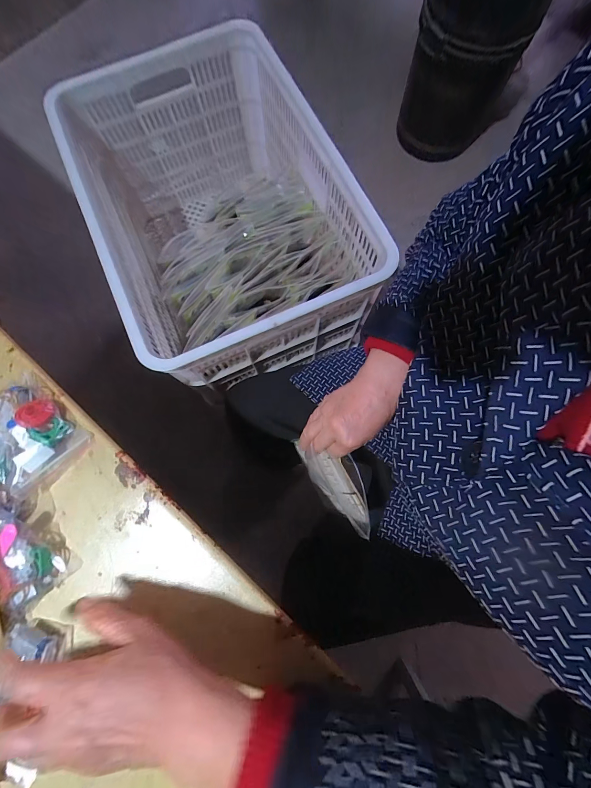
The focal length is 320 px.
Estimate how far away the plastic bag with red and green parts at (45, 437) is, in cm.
32.6
